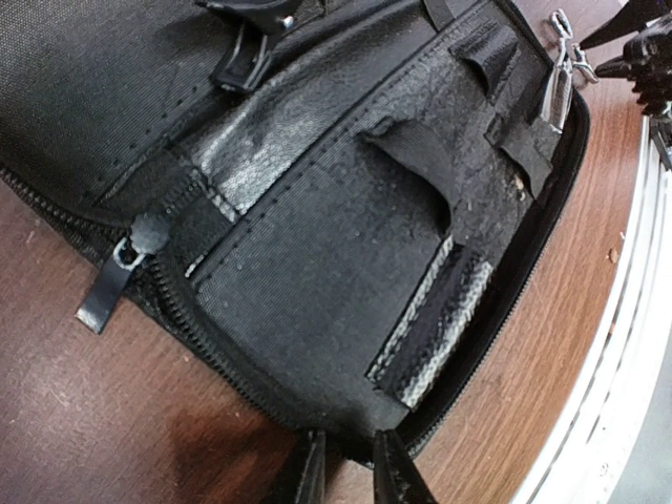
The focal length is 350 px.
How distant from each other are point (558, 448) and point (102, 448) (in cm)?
20.1

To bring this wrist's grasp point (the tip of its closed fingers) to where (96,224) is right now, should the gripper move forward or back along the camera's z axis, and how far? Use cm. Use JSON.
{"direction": "back", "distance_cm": 2.3}

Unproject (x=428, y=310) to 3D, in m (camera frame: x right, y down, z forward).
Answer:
(0.026, 0.015, 0.107)

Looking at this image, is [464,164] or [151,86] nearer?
[151,86]

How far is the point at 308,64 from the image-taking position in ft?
0.307

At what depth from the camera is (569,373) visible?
0.152 m

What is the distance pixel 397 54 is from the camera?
110 millimetres

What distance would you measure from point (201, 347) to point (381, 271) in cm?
5.5

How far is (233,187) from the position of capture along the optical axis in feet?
0.281

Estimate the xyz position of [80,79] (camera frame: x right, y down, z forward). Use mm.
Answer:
(-70, -48, 67)

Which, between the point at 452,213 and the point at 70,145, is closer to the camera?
the point at 70,145

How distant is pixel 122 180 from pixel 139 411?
61 mm

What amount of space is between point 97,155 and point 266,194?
0.046 metres

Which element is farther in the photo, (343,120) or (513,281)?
(513,281)

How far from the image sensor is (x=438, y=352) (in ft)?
0.333

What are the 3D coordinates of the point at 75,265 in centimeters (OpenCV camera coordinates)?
(-7.2, 0.1, 7.6)

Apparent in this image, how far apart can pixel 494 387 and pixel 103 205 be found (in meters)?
0.147

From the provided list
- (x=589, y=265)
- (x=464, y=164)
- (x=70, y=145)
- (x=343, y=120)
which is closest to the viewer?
(x=70, y=145)

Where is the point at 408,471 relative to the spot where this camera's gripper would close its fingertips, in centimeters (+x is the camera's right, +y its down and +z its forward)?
(1.3, -0.6, -2.4)

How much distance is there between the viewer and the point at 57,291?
73 millimetres

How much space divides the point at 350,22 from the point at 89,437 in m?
0.152

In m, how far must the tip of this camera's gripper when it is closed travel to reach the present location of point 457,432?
0.051

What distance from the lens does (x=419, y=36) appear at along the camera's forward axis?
11.6 cm

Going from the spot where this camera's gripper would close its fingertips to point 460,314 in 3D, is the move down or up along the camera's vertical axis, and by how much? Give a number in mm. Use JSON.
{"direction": "up", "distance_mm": 37}

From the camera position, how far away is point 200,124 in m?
0.081

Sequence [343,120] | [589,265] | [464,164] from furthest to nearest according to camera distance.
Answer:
[589,265] > [464,164] > [343,120]

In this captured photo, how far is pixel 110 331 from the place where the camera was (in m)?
0.079
